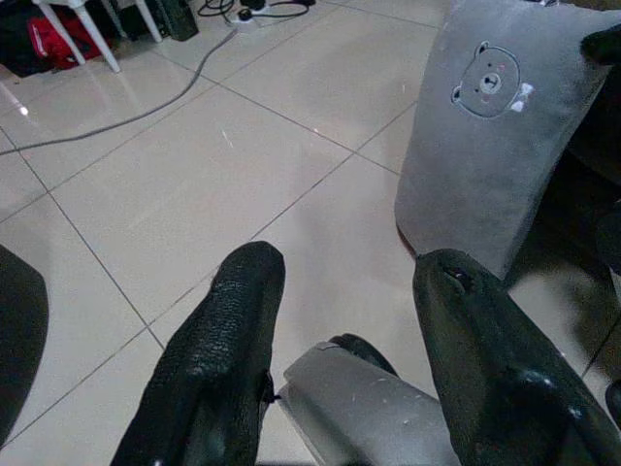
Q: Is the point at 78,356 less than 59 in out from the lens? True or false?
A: true
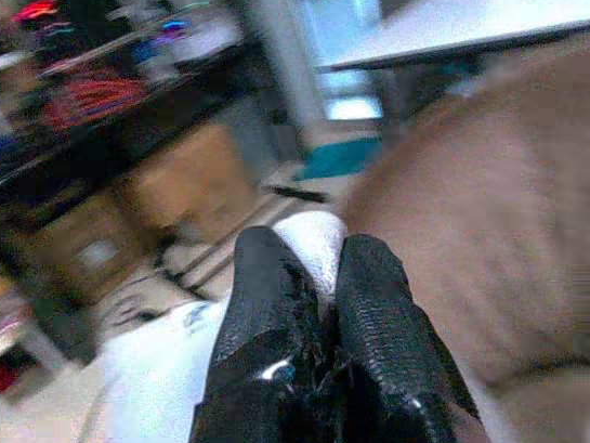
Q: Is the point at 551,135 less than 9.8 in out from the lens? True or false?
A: false
